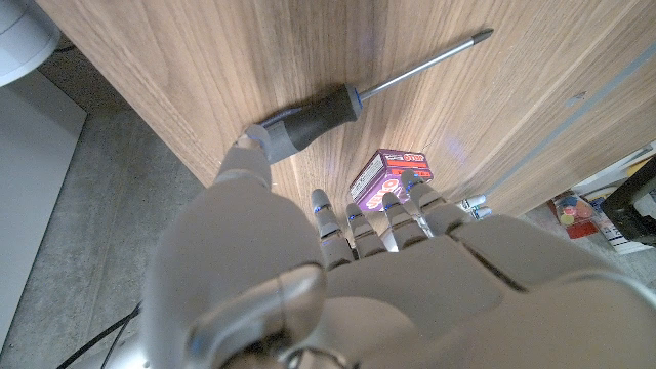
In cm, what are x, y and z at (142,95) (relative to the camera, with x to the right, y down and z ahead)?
(-13.8, -6.8, 16.8)

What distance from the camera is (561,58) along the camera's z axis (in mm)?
207

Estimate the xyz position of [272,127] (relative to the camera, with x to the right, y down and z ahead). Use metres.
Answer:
(-0.047, -0.052, 0.187)

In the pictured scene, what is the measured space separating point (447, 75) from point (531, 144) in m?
0.226

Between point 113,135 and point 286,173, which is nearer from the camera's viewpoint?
point 286,173

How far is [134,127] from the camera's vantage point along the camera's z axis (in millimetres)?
1081

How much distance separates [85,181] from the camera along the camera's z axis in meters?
0.931

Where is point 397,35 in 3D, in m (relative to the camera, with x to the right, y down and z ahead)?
(0.049, -0.106, 0.163)

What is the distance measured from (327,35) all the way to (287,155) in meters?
0.089

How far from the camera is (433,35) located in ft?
0.550

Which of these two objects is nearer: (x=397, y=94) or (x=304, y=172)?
(x=397, y=94)

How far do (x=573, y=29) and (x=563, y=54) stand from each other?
0.024 meters

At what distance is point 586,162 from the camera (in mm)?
422

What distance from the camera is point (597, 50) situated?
8.14 inches

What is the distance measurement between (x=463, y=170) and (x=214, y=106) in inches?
13.81

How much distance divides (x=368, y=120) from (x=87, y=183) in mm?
1243

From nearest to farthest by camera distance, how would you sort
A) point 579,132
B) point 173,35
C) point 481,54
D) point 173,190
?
1. point 173,35
2. point 481,54
3. point 579,132
4. point 173,190

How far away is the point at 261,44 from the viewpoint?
0.502ft

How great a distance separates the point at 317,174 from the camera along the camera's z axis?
0.965ft

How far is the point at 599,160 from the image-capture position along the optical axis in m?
0.425

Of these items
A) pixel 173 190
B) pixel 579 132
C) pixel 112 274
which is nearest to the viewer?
pixel 579 132

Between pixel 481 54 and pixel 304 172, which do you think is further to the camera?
pixel 304 172

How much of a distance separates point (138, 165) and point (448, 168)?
1.218 metres
